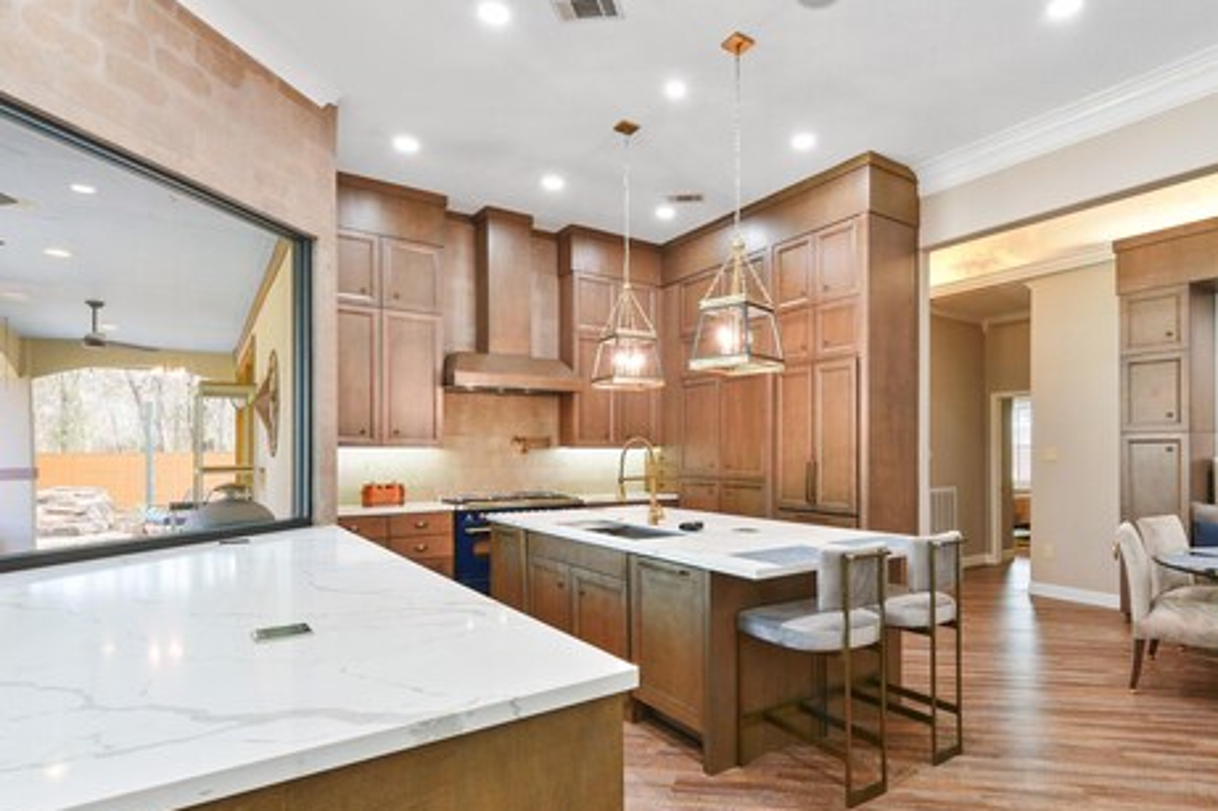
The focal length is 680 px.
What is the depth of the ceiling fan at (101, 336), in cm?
232.8
